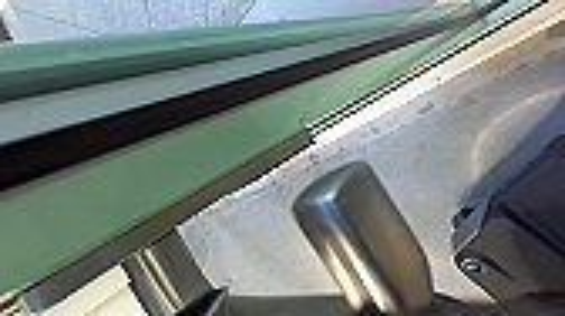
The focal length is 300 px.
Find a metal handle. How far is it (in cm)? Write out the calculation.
Location: (364, 223)
Edge pixels: (328, 271), (404, 222)
Span in pixels = √((404 - 328)² + (271 - 222)²) = 90 px
Actual span ≈ 4.6 cm
Distance = focal length × actual span / span in pixels = 300 × 4.6 / 90 = 15.3 cm
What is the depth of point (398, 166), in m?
1.18
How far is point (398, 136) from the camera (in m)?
1.13
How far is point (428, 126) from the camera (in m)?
1.05
